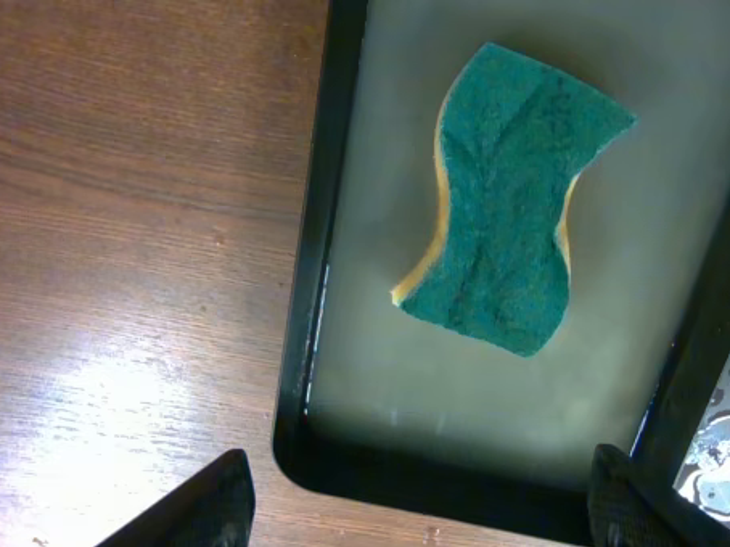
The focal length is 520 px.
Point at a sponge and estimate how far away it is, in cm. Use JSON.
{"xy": [528, 123], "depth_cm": 20.3}
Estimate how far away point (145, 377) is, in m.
0.282
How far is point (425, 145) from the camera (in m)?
0.235
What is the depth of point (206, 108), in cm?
24.0
